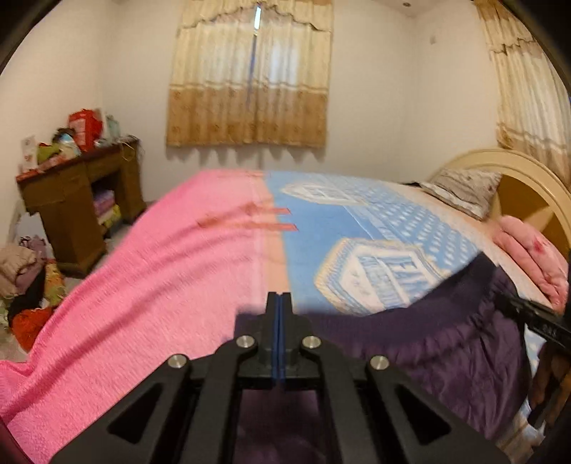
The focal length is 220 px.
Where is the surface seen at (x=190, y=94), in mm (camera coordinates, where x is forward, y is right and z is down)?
(1551, -802, -1372)

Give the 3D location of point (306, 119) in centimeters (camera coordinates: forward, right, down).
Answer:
(182.3, 25.7, -118.8)

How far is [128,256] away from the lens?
0.38 meters

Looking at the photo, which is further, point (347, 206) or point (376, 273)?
point (347, 206)

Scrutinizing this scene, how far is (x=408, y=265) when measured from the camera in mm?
442

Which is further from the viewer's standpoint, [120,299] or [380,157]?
[380,157]

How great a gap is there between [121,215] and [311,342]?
83.22 inches

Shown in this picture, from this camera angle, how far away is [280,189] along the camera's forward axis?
2.851 ft

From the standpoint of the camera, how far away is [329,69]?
62.23 inches

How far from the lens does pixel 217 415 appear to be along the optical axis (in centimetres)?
4.6

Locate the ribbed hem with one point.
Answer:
(410, 314)

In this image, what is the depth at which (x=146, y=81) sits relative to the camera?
1.40m

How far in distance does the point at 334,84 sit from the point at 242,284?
7.224 ft

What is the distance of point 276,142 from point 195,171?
835 millimetres

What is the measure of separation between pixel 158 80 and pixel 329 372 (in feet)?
7.92

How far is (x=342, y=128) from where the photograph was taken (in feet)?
6.35

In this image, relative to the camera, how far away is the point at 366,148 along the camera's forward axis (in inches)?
80.99

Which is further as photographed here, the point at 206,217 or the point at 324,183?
the point at 324,183
